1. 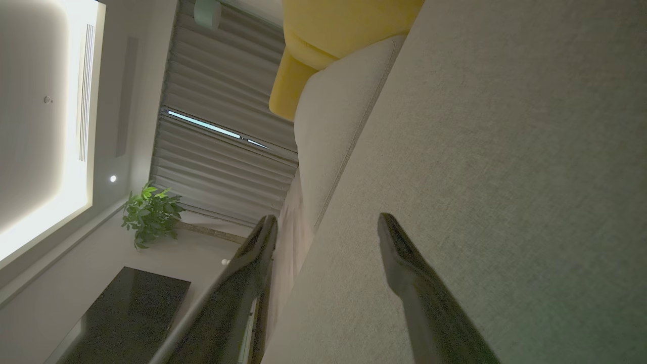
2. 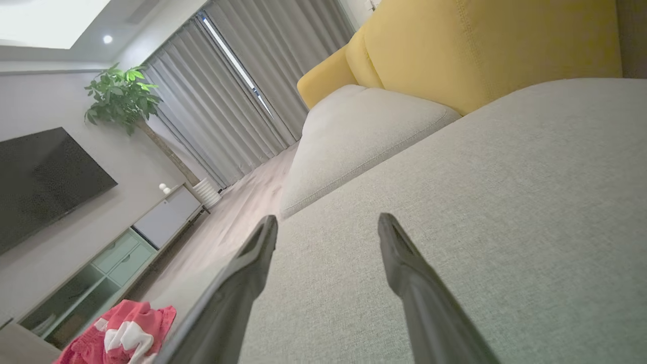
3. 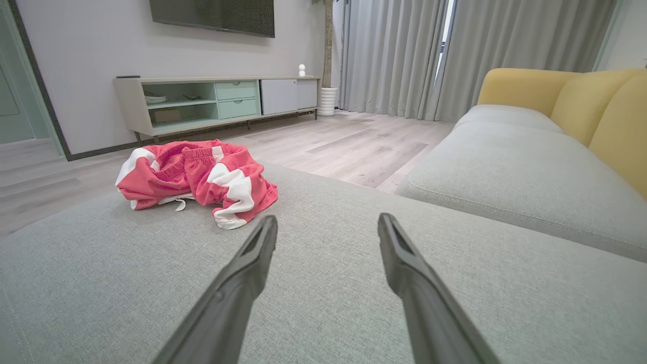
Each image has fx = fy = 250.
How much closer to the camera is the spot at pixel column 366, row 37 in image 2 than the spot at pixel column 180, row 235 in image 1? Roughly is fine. 2.1 m
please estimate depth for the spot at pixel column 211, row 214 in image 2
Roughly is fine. Approximately 3.1 m
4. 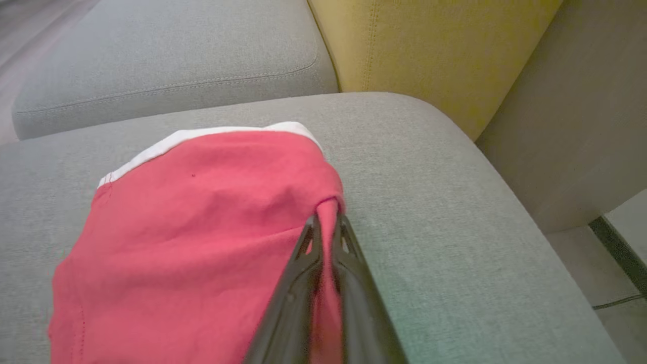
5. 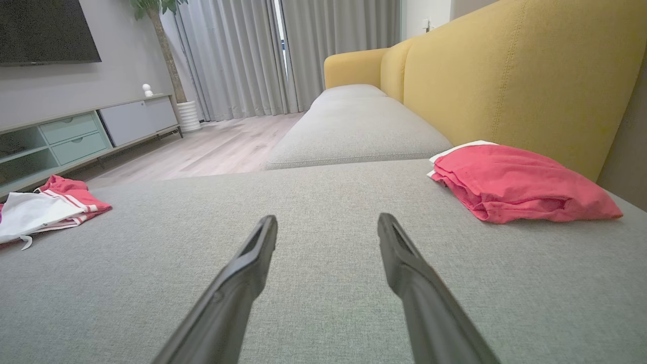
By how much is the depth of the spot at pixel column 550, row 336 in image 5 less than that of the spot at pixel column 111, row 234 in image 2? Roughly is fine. 2.1 m
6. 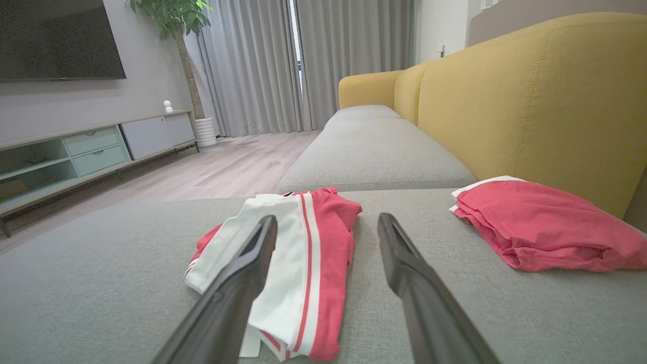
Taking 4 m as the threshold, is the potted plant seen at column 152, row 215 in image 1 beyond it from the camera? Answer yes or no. No
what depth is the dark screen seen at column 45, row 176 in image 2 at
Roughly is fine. Approximately 1.9 m
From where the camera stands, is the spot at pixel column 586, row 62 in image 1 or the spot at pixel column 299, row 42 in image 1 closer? The spot at pixel column 586, row 62 in image 1
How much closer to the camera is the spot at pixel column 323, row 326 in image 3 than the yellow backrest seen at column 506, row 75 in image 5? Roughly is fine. 0.3 m
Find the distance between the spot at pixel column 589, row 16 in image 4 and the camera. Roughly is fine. Approximately 0.3 m
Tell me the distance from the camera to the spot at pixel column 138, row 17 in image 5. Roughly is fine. Approximately 2.7 m
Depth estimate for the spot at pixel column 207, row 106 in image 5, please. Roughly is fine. Approximately 3.8 m
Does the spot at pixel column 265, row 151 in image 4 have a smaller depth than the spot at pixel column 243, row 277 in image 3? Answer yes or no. No
